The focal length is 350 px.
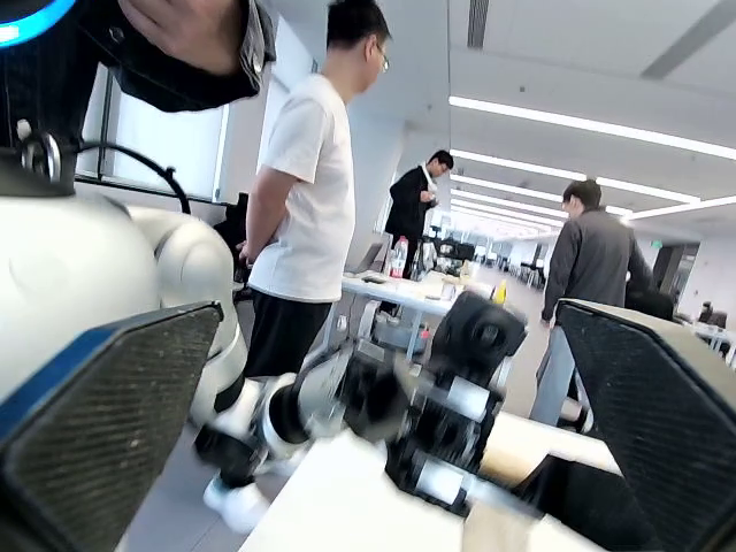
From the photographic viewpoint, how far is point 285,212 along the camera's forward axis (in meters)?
1.008

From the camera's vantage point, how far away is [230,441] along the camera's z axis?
359mm

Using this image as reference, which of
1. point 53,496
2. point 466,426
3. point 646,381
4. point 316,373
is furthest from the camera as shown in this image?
point 316,373

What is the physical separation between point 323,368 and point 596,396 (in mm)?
246

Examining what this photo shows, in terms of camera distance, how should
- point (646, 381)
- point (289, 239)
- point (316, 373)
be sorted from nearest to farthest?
point (646, 381), point (316, 373), point (289, 239)

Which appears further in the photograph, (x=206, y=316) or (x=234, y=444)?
(x=234, y=444)

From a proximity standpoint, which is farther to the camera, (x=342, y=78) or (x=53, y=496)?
(x=342, y=78)

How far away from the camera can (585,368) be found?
0.086m

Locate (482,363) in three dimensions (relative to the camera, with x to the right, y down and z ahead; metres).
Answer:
(0.059, 0.041, 0.202)

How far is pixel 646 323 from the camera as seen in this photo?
65 millimetres

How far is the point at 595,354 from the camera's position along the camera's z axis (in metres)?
0.081

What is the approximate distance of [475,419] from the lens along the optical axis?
19.9 cm

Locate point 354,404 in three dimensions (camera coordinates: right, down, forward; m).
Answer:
(-0.018, 0.076, 0.236)

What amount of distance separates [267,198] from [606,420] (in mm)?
1020

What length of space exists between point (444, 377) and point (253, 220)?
934 millimetres

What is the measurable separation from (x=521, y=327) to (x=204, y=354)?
0.170 metres

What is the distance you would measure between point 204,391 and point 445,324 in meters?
0.263

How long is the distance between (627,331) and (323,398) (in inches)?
10.34

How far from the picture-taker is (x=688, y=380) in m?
0.057

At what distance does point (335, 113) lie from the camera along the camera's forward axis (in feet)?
3.261

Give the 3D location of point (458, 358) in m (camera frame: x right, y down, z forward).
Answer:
(0.045, 0.038, 0.205)

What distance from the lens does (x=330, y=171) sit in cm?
100.7
